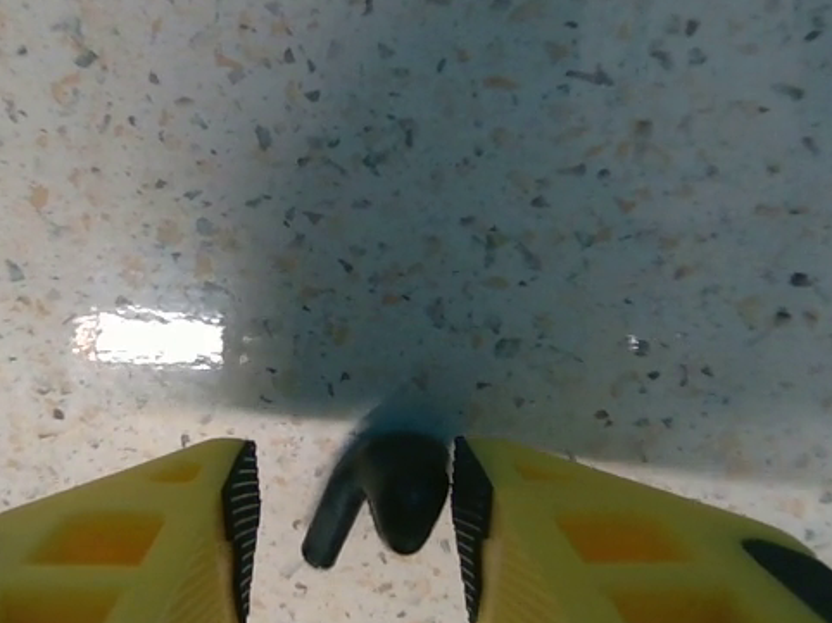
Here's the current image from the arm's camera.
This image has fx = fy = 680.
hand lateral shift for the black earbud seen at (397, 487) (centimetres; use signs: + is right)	0.6
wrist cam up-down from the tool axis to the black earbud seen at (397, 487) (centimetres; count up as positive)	-0.4
